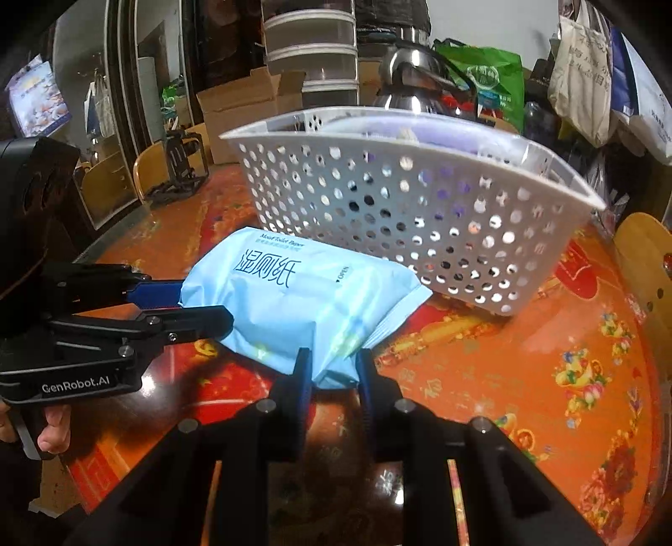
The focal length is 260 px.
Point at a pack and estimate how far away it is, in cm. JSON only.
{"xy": [294, 298], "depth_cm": 13.0}
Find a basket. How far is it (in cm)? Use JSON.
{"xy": [403, 210], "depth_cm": 15.1}
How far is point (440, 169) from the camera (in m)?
0.119
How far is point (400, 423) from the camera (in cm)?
7.2
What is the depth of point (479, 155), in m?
0.192
